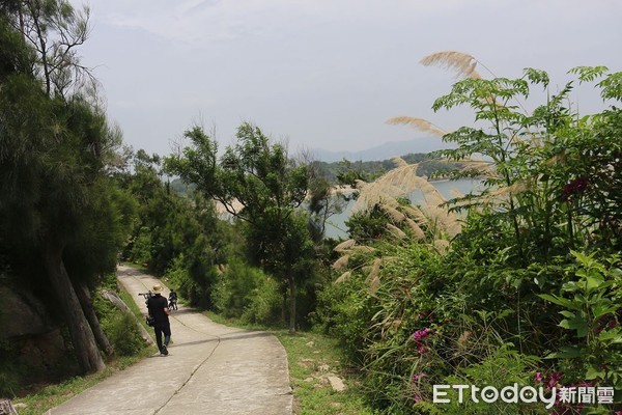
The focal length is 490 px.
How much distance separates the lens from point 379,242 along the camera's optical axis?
7379 mm

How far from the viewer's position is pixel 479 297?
4.20 meters

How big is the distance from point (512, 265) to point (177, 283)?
35.3 metres

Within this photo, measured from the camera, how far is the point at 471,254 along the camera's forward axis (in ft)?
14.9

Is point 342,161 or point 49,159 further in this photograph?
point 342,161

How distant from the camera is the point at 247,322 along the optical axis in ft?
71.4

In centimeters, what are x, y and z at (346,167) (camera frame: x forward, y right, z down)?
(1991, 144, -161)

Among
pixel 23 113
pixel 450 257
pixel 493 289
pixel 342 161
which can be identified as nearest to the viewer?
pixel 493 289

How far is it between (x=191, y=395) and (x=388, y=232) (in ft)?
12.0

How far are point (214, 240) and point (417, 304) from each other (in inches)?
1176

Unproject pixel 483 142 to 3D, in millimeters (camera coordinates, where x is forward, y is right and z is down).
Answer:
(4156, 1451, -545)

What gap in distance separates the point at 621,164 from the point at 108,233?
993cm

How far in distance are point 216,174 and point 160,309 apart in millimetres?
5856

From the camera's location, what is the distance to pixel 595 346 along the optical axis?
289cm

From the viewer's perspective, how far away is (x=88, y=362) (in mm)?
9602

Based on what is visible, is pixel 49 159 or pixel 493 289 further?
pixel 49 159

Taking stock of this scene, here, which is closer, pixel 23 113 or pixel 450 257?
pixel 450 257

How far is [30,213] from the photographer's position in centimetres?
841

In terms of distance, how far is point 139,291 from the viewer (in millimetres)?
34531

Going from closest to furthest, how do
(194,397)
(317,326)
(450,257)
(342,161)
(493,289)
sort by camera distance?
(493,289) < (450,257) < (194,397) < (317,326) < (342,161)

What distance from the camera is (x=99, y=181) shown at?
9.60 m

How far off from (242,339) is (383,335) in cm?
820

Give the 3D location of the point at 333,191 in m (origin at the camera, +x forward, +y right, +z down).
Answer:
(18.89, 0.85, -0.61)
